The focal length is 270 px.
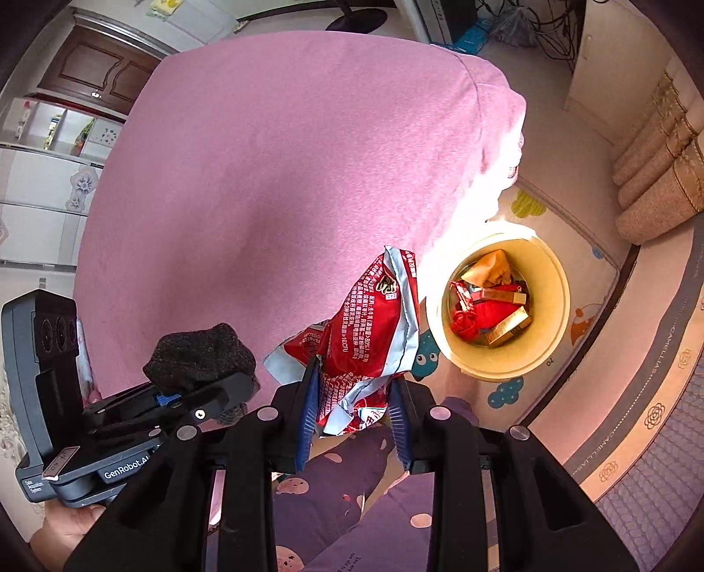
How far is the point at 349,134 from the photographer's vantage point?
0.272 meters

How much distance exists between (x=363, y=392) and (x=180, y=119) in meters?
0.782

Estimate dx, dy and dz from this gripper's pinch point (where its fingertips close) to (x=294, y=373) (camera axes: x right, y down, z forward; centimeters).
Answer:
(-3.0, 0.4, 0.6)

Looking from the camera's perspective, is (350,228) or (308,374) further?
(350,228)

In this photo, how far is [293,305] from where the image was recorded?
0.999ft

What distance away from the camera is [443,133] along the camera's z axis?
243 millimetres

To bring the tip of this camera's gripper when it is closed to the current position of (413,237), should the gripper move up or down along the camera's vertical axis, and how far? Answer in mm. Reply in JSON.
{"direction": "up", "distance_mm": 98}

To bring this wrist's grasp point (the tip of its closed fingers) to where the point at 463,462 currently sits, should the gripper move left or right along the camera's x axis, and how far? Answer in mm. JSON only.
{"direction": "right", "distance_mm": 27}

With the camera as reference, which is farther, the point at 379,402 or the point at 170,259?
the point at 170,259

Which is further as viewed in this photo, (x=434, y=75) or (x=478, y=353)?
(x=478, y=353)

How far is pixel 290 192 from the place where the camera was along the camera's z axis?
30.2 cm

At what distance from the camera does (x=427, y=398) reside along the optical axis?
0.087m

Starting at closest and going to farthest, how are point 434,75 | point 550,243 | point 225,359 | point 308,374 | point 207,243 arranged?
point 308,374 → point 225,359 → point 434,75 → point 207,243 → point 550,243

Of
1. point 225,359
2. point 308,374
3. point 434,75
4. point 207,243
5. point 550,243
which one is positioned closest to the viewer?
point 308,374

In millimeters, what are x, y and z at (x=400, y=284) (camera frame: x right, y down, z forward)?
(19, -4, 102)

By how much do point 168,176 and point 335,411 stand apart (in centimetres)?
65.0

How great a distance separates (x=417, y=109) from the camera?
244mm

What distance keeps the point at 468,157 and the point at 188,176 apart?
497mm

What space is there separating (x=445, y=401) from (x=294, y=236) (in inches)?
24.39

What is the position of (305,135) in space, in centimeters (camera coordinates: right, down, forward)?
(-5.8, -20.6, 30.0)

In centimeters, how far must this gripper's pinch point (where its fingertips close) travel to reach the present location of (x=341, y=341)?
3.1

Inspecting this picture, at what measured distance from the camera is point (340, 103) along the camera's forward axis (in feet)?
0.926

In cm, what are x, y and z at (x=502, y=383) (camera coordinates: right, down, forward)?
(42.4, 24.6, 64.3)

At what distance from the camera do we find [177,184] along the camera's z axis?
0.454 metres

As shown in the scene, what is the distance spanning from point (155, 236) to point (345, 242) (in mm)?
498

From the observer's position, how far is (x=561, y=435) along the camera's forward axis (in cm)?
37.9

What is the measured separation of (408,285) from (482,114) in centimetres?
27.6
